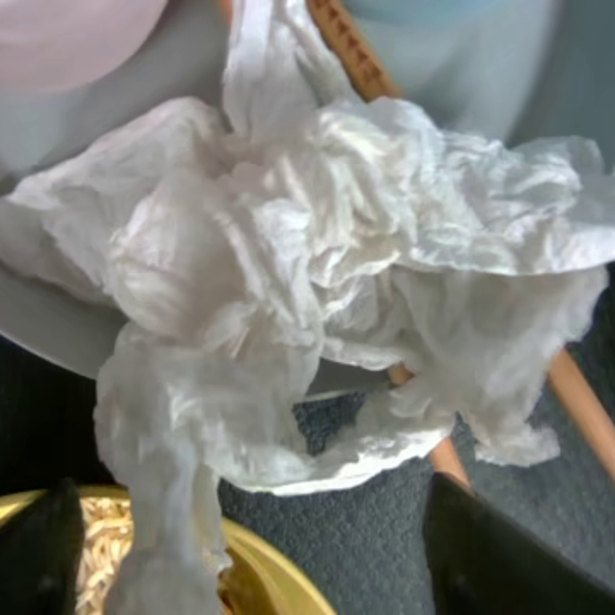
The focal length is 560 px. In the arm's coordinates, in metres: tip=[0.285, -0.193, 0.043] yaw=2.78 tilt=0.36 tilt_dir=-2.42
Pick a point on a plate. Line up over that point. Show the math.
Plate: at (547, 69)
Going straight down, the gripper lands at: (249, 497)
Offset right in the picture ≈ 0.084 m
Offset up in the picture ≈ 0.089 m
Picture right, in the arm's axes = (cos(yaw), sin(yaw)) = (cos(2.78), sin(2.78)) = (-0.935, 0.354)
Picture up, in the arm's axes = (-sin(yaw), cos(yaw)) = (-0.354, -0.935)
Move = offset right × picture right + offset up × picture up = 0.084 × (-0.935, 0.354) + 0.089 × (-0.354, -0.935) = (-0.110, -0.053) m
Goal = tip + move = (0.285, -0.193) + (-0.110, -0.053) = (0.175, -0.246) m
Distance to move = √((-0.110)² + (-0.053)²) = 0.122 m
Lined up already (within 0.02 m)? 0.122 ≥ 0.02, so no
